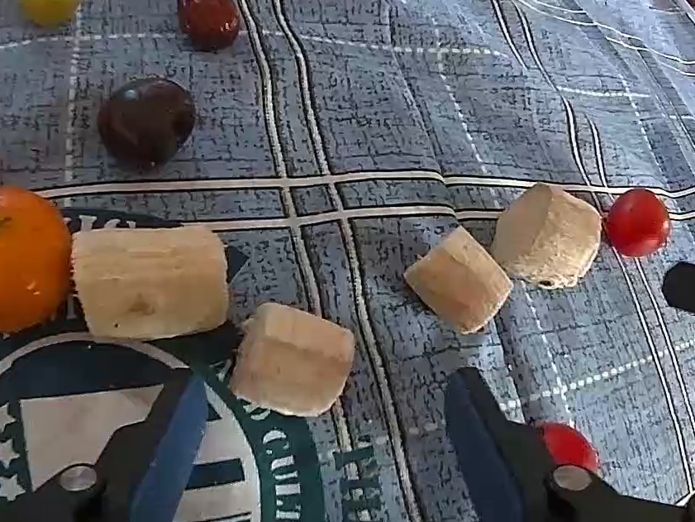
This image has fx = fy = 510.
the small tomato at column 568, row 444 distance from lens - 5in.
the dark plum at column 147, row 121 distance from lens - 5in.
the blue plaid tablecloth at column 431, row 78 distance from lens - 8in.
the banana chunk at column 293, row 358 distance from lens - 5in.
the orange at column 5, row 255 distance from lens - 4in.
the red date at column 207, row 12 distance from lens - 7in.
